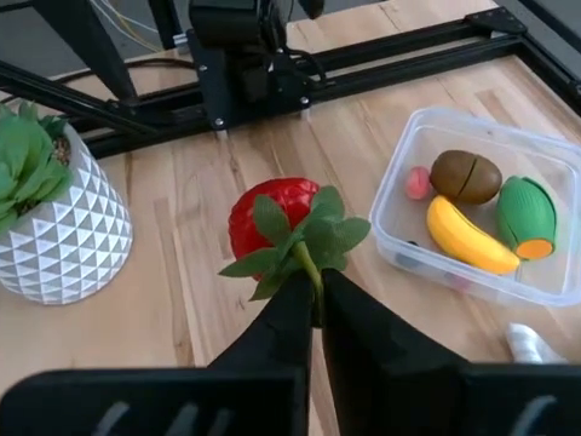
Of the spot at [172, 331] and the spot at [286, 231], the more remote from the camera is the spot at [172, 331].
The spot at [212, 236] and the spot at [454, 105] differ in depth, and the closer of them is the spot at [212, 236].
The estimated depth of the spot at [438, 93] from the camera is 50 centimetres.
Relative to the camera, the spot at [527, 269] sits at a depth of 36 centimetres.
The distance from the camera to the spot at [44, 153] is 28 centimetres.
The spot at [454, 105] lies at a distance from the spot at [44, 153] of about 45 centimetres.
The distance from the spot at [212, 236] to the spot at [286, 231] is 30 centimetres.
